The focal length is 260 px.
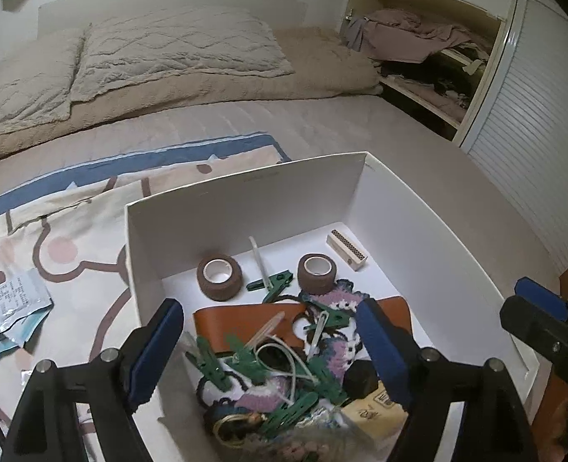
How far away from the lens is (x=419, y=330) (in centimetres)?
26.2

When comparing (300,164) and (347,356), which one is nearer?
(347,356)

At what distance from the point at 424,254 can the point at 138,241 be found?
280 mm

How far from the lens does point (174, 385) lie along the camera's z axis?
0.454ft

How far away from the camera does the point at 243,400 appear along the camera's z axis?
0.543 ft

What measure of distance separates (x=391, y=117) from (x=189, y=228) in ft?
2.95

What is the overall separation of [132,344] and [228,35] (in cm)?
86.1

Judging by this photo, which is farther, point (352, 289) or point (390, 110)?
point (390, 110)

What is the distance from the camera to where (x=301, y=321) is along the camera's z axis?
0.25 meters

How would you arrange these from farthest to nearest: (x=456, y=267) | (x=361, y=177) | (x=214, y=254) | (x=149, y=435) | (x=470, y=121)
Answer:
(x=470, y=121) → (x=361, y=177) → (x=214, y=254) → (x=456, y=267) → (x=149, y=435)

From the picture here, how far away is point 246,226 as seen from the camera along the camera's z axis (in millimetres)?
270

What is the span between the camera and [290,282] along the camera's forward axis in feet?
0.94

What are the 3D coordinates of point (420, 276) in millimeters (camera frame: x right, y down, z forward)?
(153, 50, 256)

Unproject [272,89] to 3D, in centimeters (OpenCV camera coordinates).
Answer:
(-2.8, -43.2, 70.3)

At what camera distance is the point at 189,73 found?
0.58 meters

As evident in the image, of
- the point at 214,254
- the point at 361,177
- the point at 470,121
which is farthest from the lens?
the point at 470,121

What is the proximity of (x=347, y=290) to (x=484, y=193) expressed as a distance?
0.70 metres

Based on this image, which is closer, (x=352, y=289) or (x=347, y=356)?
(x=347, y=356)

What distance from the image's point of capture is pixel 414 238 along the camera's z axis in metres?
0.25

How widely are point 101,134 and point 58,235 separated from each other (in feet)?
1.15

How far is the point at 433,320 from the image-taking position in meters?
0.25

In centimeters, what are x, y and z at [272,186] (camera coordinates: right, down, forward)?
(-1.1, -4.3, 24.8)

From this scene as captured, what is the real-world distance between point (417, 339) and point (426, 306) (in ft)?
0.13
